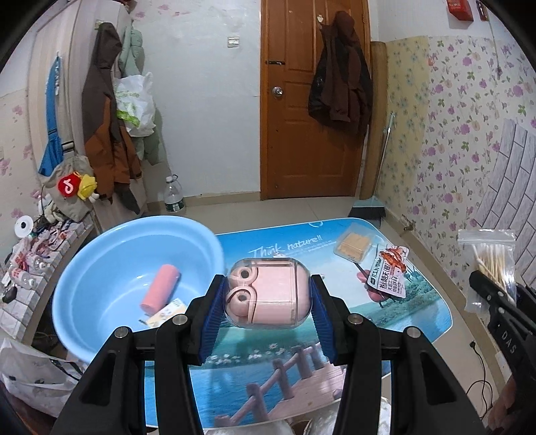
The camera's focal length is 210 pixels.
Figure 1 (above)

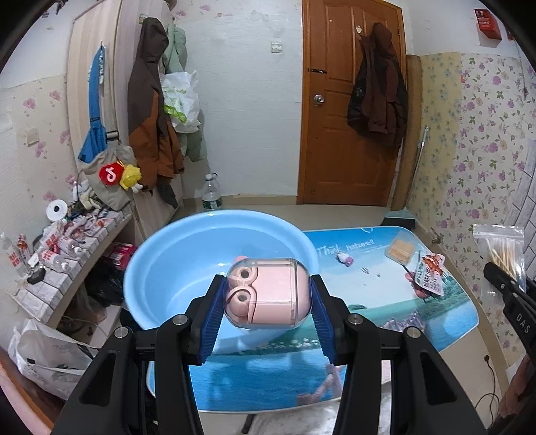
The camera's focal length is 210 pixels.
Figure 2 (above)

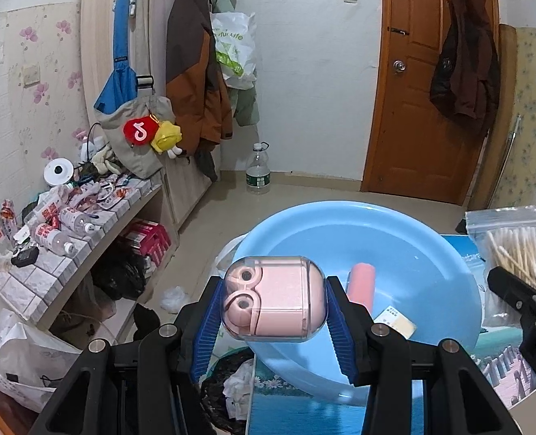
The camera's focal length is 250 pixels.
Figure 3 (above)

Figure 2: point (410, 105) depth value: 1155 mm
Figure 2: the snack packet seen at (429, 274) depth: 334 mm
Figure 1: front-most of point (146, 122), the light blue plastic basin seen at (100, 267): The light blue plastic basin seen at (100, 267)
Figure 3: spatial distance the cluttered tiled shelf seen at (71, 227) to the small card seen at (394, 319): 818 mm
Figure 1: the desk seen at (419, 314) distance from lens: 249 mm
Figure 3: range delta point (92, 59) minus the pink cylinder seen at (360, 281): 432 mm
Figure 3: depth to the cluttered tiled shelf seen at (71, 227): 582 mm
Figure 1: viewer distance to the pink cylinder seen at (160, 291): 270 mm
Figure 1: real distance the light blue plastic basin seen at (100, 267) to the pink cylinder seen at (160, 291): 122 mm
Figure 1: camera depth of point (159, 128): 1301 mm
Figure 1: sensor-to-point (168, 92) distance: 1153 mm
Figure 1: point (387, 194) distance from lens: 1513 mm
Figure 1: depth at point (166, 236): 314 mm
